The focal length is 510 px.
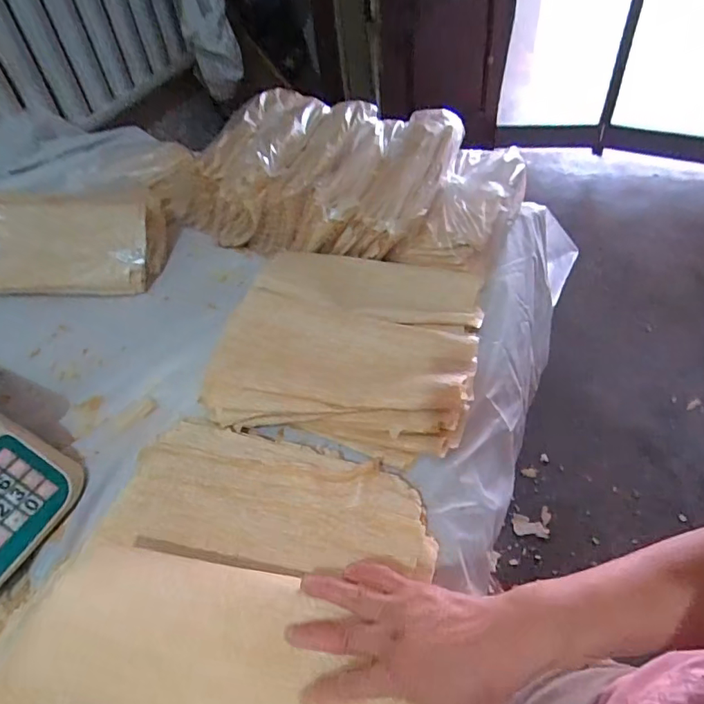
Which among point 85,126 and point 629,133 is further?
point 629,133

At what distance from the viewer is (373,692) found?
1.098 feet

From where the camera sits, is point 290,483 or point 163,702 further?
point 290,483

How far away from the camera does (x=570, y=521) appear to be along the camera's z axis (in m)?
1.144

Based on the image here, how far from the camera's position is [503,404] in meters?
0.615

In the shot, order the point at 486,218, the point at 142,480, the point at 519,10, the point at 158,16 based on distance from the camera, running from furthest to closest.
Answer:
the point at 519,10, the point at 158,16, the point at 486,218, the point at 142,480

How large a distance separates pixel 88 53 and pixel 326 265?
101.3 cm

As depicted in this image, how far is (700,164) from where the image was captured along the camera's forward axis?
1843 millimetres

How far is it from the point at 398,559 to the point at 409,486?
0.243 feet

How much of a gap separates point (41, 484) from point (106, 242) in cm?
39.1

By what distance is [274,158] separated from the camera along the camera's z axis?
0.771 meters

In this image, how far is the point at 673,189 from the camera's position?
5.987 feet

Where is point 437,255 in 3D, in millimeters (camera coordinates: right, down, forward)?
(117, -132, 692)

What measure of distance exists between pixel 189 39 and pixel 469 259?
3.809 feet

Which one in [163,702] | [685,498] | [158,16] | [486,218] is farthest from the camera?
[158,16]

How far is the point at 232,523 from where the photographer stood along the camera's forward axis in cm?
47.9

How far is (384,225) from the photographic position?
2.229 ft

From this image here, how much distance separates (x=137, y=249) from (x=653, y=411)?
1.186 metres

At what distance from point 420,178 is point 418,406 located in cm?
37.5

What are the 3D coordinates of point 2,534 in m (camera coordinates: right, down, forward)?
(-0.332, 0.173, 0.482)

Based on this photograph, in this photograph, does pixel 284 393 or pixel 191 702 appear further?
pixel 284 393

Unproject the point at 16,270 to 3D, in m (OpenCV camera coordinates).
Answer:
(-0.507, -0.124, 0.767)

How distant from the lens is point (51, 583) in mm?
471
